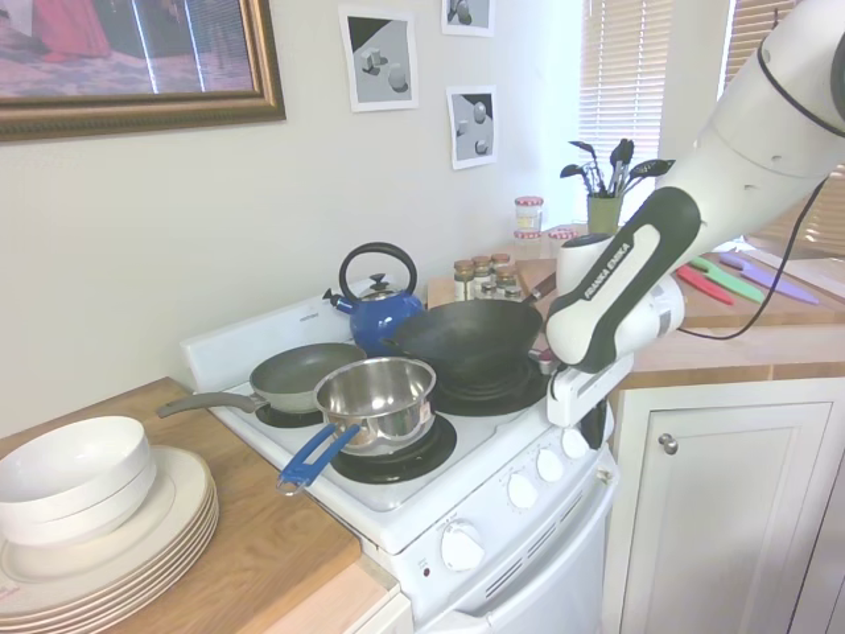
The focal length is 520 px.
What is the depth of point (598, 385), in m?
0.767
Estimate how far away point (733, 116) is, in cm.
42.9
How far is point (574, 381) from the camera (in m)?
0.717
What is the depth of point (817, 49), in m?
0.367
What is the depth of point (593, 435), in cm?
80.9
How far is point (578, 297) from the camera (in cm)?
57.8
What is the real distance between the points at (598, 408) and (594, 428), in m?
0.032
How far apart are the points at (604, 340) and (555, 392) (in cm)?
16.7
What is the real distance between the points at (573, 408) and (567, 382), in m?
0.045
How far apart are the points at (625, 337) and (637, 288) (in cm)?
8.4
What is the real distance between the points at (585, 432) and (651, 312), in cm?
28.9
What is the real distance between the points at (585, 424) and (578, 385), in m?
0.115
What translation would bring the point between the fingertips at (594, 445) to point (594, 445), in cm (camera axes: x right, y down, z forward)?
-0.4, -0.3, -1.2
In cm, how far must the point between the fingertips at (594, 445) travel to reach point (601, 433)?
2.8
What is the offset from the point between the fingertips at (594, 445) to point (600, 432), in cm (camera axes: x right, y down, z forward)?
0.2, -2.6, -2.0
